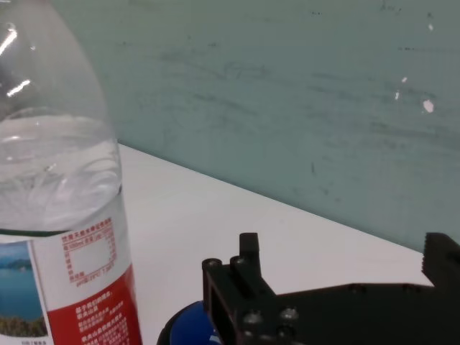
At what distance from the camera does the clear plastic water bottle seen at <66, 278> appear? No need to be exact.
0.16m

